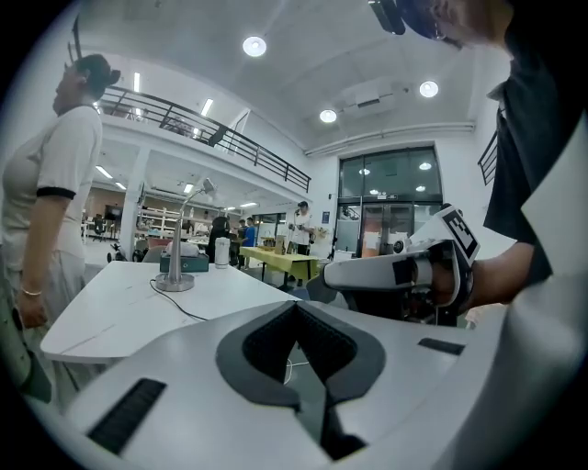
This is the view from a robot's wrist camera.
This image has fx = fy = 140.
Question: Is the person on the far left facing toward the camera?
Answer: No, they're facing away to the left.

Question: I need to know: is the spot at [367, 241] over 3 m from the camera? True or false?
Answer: true

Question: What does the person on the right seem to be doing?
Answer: They seem to be holding or operating a hand-held gripper device, perhaps for a demonstration.

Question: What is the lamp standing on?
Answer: A white table.

